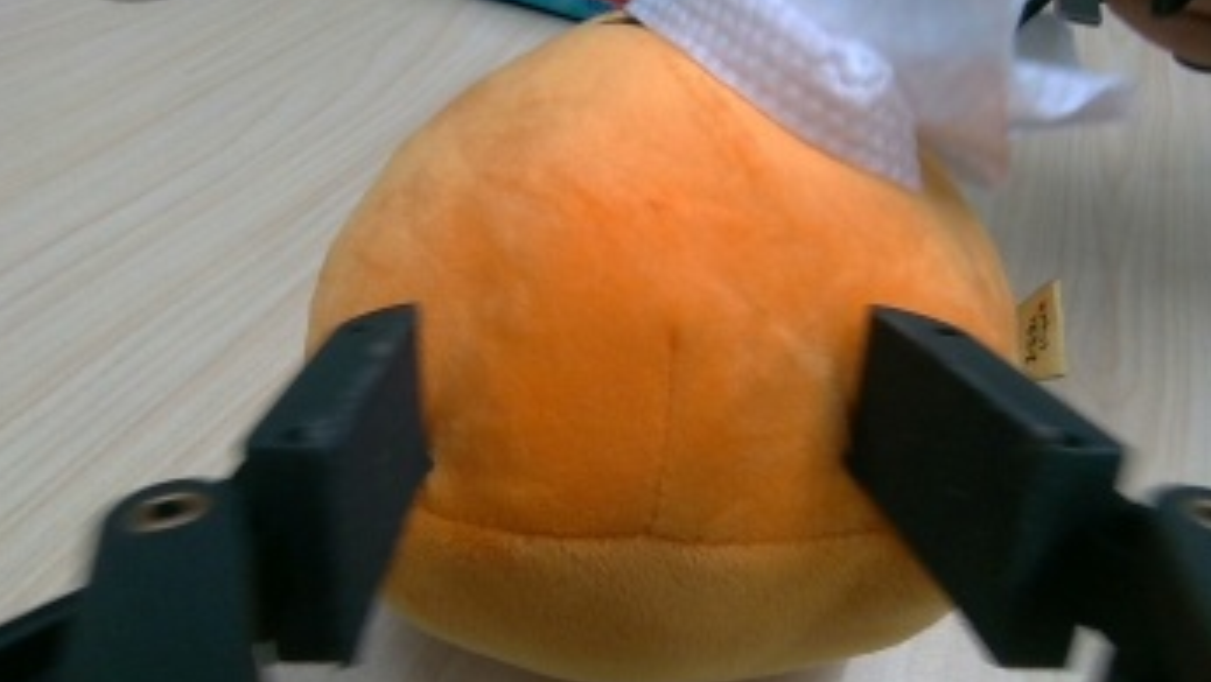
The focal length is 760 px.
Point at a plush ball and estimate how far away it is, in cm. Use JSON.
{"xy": [642, 257], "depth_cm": 9.0}
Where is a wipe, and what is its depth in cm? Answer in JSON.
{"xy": [855, 26], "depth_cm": 10.2}
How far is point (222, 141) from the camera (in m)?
0.28
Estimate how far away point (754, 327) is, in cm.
9.1
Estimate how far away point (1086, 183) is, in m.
0.28
